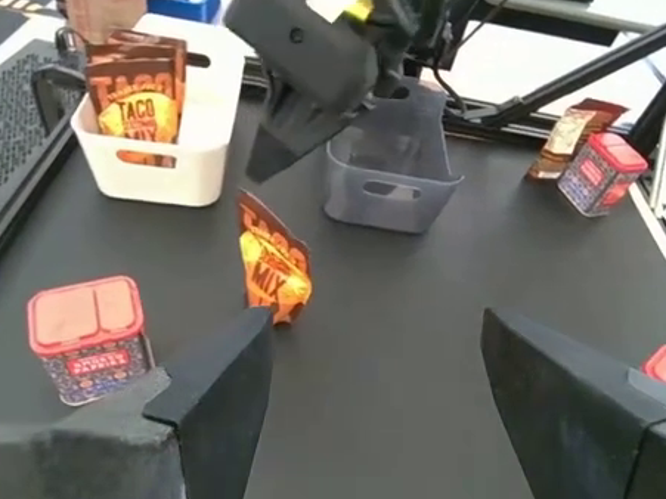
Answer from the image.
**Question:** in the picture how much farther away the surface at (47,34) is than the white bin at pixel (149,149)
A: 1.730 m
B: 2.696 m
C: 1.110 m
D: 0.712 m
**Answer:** A: 1.730 m

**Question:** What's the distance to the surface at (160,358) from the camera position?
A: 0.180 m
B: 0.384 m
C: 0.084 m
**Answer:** B: 0.384 m

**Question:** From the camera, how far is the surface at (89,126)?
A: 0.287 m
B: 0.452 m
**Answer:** B: 0.452 m

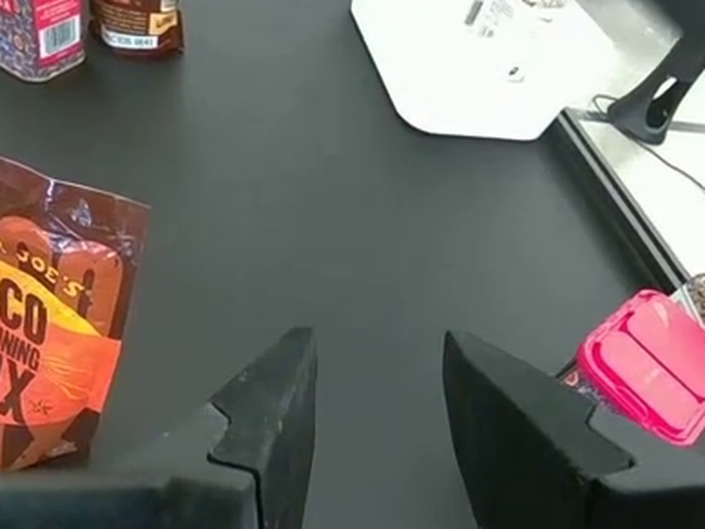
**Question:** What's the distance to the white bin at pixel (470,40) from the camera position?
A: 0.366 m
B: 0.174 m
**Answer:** A: 0.366 m

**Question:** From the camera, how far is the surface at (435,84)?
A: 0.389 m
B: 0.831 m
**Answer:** A: 0.389 m

